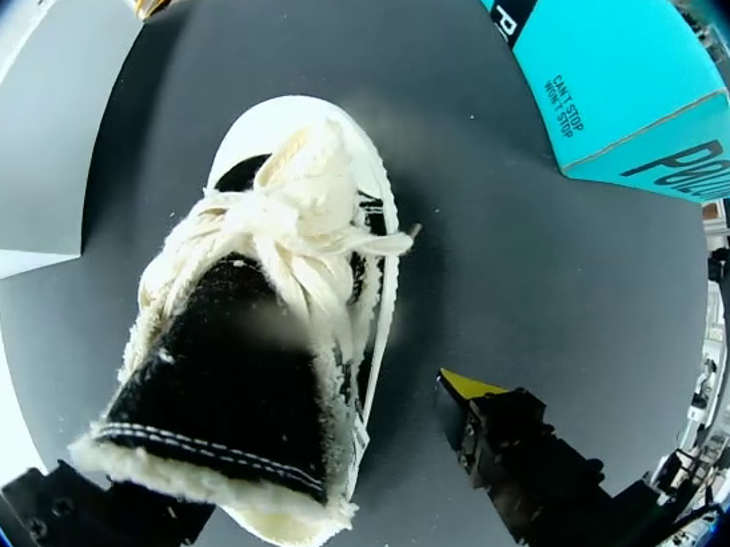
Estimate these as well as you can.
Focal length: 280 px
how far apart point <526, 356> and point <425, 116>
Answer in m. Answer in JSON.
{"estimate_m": 0.173}
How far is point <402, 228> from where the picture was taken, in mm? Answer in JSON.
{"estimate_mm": 160}
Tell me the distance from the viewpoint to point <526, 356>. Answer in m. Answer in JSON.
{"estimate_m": 0.162}
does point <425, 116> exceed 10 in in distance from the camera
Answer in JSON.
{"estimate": false}
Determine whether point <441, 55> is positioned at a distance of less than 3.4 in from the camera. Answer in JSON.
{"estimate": false}
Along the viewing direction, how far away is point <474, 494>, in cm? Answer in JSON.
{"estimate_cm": 16.0}
